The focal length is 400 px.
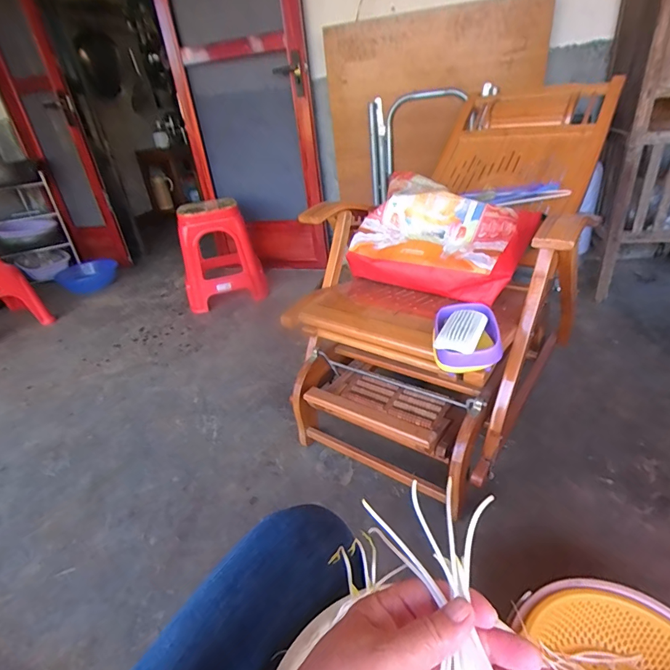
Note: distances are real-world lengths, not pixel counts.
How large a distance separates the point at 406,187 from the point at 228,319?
1.120 m

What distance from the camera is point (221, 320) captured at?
1.939 m

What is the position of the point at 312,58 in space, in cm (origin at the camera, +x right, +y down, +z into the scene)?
(-9.6, -116.4, 170.8)

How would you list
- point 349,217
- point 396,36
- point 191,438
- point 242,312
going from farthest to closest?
1. point 242,312
2. point 396,36
3. point 191,438
4. point 349,217

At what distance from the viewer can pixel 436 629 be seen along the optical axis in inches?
8.94

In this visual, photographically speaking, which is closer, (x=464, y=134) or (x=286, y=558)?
(x=286, y=558)

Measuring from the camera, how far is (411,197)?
1049 mm

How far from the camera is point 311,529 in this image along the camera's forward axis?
0.424 meters

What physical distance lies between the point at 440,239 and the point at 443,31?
108.5 centimetres

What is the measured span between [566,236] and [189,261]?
5.573ft

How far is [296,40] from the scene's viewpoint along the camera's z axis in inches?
65.43

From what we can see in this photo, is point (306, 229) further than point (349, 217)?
Yes

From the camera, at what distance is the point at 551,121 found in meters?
1.284

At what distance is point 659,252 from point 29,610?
2.661 m

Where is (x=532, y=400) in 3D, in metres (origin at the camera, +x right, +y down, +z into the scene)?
(0.571, 0.190, 1.168)

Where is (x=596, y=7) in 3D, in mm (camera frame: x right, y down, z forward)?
(994, -1245, 1541)

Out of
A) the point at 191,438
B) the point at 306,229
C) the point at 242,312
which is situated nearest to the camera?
the point at 191,438

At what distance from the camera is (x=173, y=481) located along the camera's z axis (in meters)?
1.121

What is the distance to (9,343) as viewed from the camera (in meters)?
2.127

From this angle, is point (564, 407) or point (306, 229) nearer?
point (564, 407)

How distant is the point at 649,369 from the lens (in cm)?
127.0

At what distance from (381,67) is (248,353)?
1296mm

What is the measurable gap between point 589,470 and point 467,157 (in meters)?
1.023
